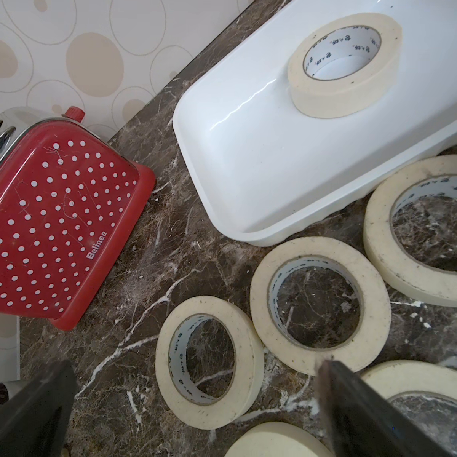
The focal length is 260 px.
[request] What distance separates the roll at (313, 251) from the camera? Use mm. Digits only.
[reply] 246
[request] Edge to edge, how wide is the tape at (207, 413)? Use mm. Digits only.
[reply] 118
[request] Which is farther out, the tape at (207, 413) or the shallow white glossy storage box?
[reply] shallow white glossy storage box
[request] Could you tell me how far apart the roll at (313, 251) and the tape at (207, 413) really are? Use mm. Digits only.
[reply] 177
